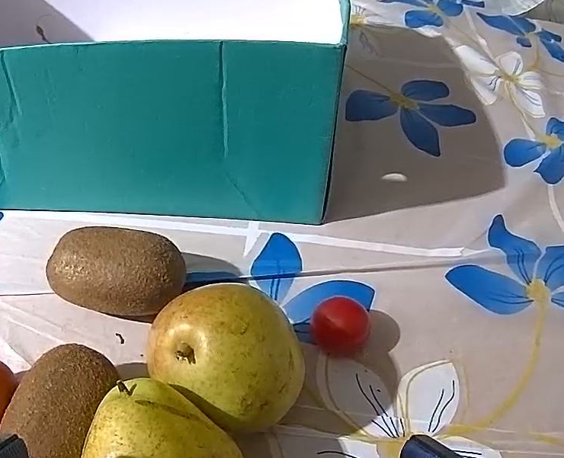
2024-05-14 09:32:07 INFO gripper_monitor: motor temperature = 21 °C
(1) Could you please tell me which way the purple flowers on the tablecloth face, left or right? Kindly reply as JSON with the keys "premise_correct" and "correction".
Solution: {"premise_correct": false, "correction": "The flowers on the tablecloth are blue and white, not purple, and they point in various directions."}
(2) Any idea how far the teal box at (97, 126) is from the spot at (36, 386) in cm?
Solution: 13.1 cm
(3) What distance separates the spot at (283, 329) from the camera in cm?
Solution: 20.8 cm
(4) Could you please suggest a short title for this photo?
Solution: Fruit on a Floral Tablecloth
(5) Which is more close to camera, the spot at (242, 411) or the spot at (104, 338)?
Solution: the spot at (242, 411)
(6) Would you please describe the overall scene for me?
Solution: Several pieces of produce, including brown kiwis, yellow-green pears and a small round red item, sit on a table covered with a flower-patterned cloth. A teal box stands behind them, and strong light casts clear shadows across the cloth.
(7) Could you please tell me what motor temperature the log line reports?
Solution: 21 °C
